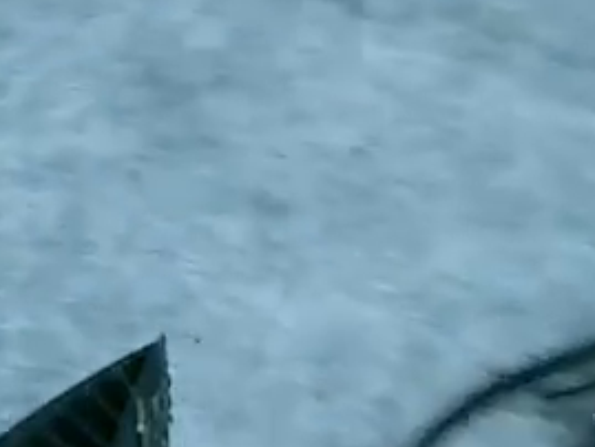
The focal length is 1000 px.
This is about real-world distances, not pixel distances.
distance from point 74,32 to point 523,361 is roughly 9.7 centimetres
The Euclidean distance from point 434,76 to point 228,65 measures 3.4 centimetres.
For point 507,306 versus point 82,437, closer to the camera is point 82,437.
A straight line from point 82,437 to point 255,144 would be 7.4 centimetres long.
